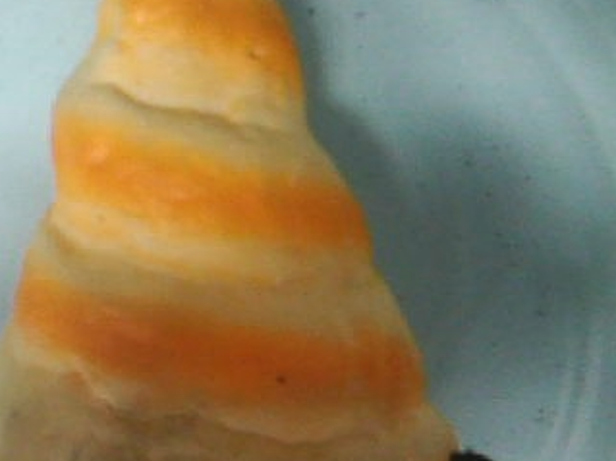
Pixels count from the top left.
Does point <400, 66> or point <279, 122> sit farther from the camera?
Point <400, 66>.
Point <186, 332> or point <462, 60>: which one is nearer the camera?
Point <186, 332>.
Does point <458, 332> fall at a range of less than 40 centimetres from the camera? Write 1 for yes and 0 for no.
1
Depth reading at point <288, 180>?
~15.2 centimetres.
Report the depth value at point <31, 103>.
~16.9 centimetres.
